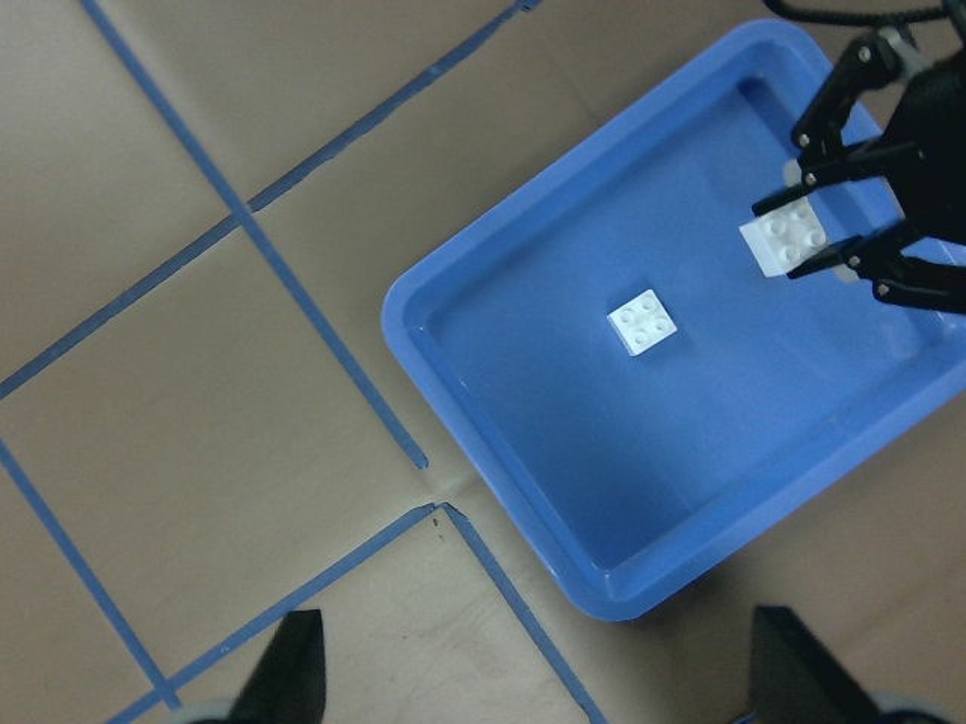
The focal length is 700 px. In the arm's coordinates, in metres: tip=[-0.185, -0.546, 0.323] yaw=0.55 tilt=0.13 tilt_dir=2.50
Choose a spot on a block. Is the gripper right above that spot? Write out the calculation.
Block: at (642, 323)
Going straight down, the gripper lands at: (528, 454)
Error right in the picture ≈ 0.079 m
Error up in the picture ≈ 0.090 m
Picture right, in the arm's axes = (cos(yaw), sin(yaw)) = (cos(0.55), sin(0.55)) = (0.853, 0.523)
Picture up, in the arm's axes = (-sin(yaw), cos(yaw)) = (-0.523, 0.853)
Move = error right × picture right + error up × picture up = 0.079 × (0.853, 0.523) + 0.090 × (-0.523, 0.853) = (0.020, 0.118) m
New position = tip + move = (-0.185, -0.546) + (0.020, 0.118) = (-0.165, -0.428) m
Length of the move = √(0.020² + 0.118²) = 0.120 m
Lined up (within 0.02 m)? 0.120 ≥ 0.02, so no
